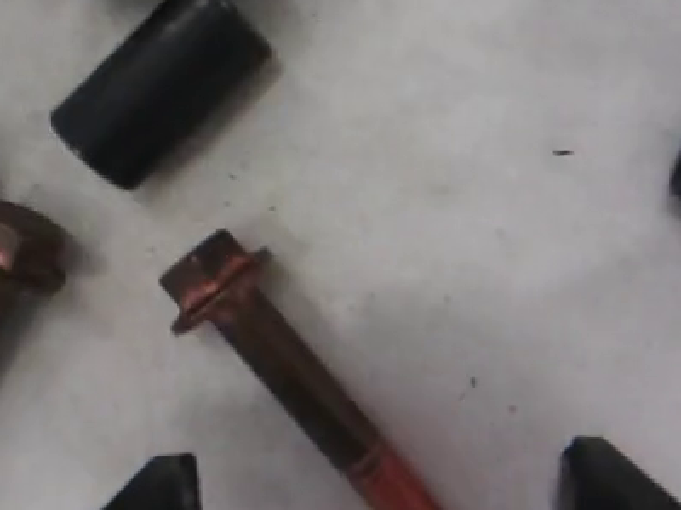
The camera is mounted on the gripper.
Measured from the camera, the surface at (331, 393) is 143 mm away.
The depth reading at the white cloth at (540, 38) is 148 mm.
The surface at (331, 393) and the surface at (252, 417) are 19 mm apart.
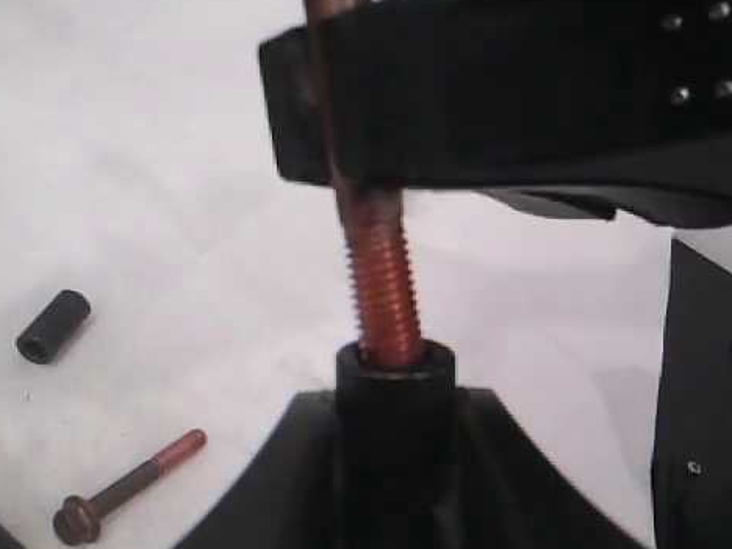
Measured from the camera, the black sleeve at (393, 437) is 104 mm away.
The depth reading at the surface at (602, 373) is 512 mm.
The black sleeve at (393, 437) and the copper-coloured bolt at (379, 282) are 21 mm apart.
